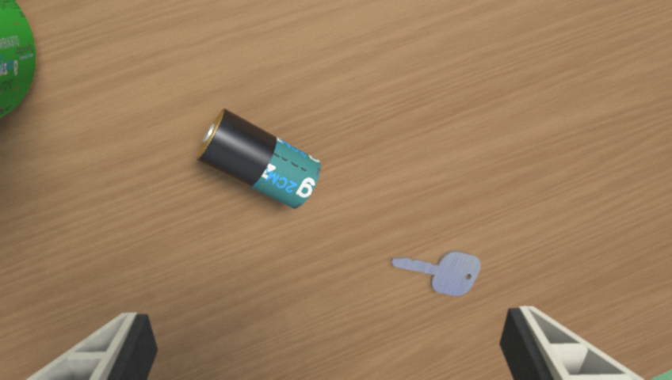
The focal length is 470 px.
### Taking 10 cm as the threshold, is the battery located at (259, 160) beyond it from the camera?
yes

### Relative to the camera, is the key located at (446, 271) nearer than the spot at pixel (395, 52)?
no

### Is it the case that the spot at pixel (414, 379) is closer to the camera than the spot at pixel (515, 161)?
no

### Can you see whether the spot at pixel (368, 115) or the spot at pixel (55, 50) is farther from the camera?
the spot at pixel (368, 115)

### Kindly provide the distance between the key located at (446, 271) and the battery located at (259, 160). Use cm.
13.7 cm

